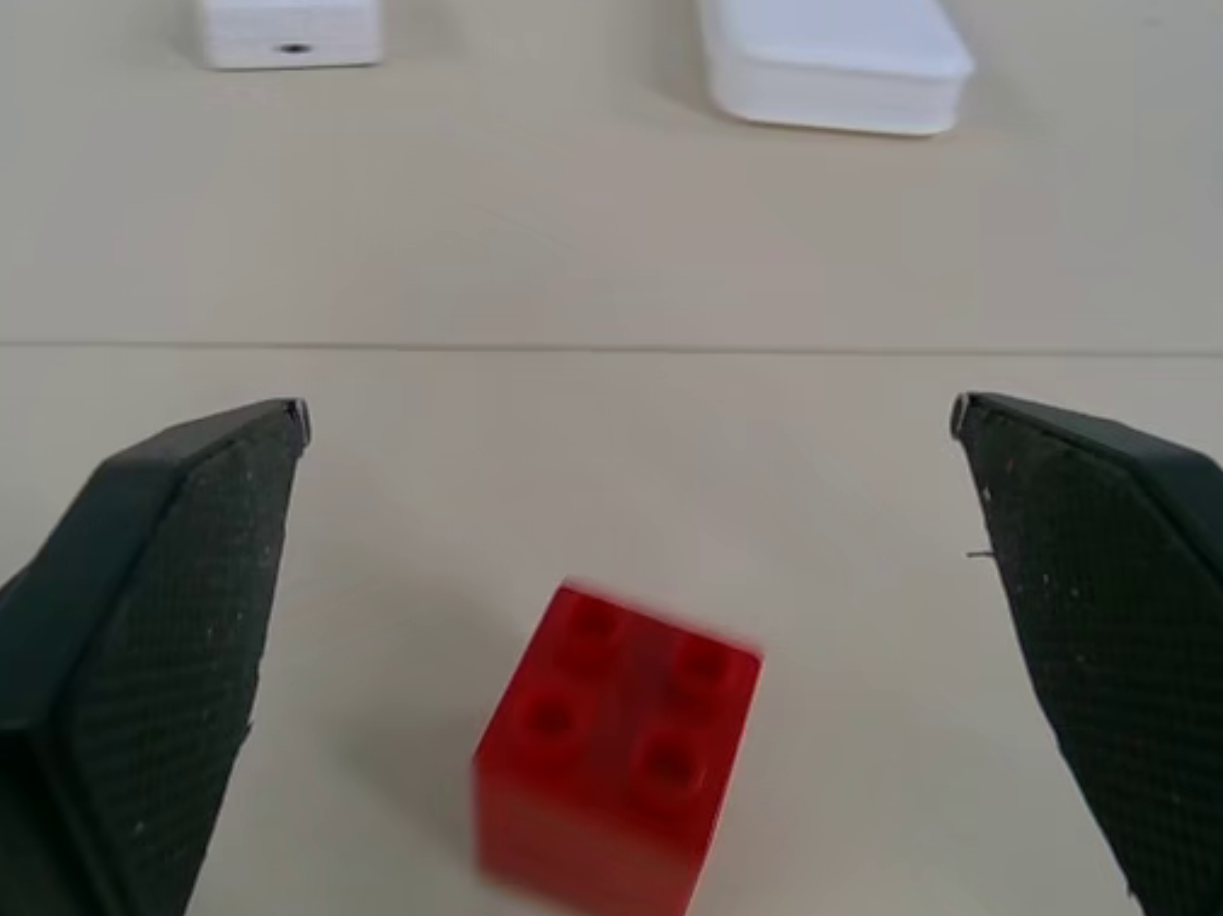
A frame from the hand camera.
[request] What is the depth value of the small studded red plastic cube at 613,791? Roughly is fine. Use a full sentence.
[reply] Relative to the camera, the small studded red plastic cube at 613,791 sits at a depth of 12 centimeters.
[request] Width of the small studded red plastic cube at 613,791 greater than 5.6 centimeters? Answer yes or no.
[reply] no
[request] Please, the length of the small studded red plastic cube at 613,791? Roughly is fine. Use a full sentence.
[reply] End to end, the small studded red plastic cube at 613,791 spans about 5 centimeters.
